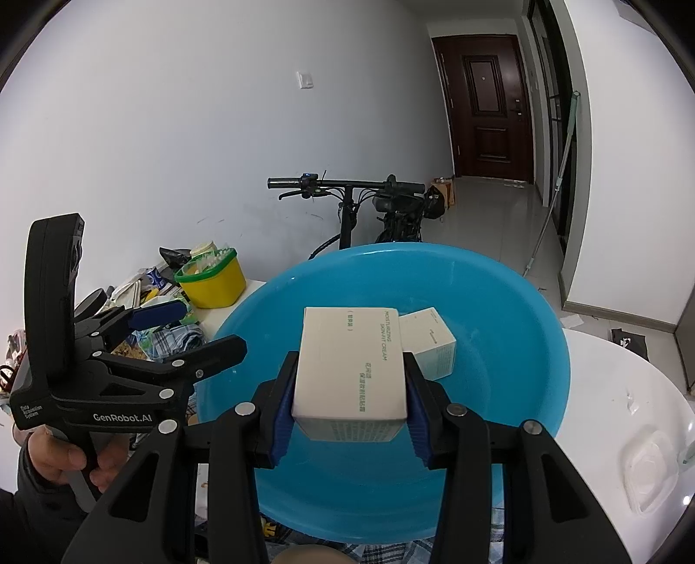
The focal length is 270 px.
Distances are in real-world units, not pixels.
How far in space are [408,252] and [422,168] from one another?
7.876ft

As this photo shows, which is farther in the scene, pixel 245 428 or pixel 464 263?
pixel 464 263

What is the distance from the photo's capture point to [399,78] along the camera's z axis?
5.597ft

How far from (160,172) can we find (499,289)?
2.849 feet

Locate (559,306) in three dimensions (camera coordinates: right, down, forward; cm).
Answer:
(126.0, 9.8, 121.6)

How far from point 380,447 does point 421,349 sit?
0.106 m

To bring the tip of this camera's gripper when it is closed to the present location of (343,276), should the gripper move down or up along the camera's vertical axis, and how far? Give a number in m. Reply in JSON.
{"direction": "up", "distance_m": 0.054}

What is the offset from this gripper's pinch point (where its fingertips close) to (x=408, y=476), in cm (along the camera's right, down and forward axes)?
(5.4, 13.2, 6.3)

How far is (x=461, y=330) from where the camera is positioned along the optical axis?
30.5cm

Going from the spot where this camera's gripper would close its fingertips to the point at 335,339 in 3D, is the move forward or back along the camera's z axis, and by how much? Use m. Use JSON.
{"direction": "back", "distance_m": 0.023}

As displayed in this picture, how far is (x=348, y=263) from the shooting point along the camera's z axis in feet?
1.197

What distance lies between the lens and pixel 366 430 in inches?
3.71

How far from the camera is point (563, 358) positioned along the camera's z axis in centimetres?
15.4

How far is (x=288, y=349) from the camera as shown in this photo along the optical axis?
1.103ft

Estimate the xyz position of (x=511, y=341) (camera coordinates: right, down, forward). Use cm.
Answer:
(16.5, 5.2, 22.7)

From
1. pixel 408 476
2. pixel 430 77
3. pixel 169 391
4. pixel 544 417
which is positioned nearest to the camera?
pixel 169 391

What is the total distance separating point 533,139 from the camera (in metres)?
2.494

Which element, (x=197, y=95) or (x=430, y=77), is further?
(x=430, y=77)

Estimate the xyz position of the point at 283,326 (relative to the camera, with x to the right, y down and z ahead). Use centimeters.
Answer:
(-8.1, 4.8, 33.7)

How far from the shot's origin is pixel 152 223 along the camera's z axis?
2.016 ft

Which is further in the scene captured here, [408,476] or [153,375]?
[408,476]

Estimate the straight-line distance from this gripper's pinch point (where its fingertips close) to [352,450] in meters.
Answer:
0.158

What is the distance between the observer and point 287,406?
0.085 metres

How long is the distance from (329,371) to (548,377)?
0.563ft

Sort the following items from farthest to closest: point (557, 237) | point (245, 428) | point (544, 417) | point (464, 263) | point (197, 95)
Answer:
1. point (557, 237)
2. point (197, 95)
3. point (464, 263)
4. point (544, 417)
5. point (245, 428)

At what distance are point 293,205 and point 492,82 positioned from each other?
3400mm

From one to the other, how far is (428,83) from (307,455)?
3412mm
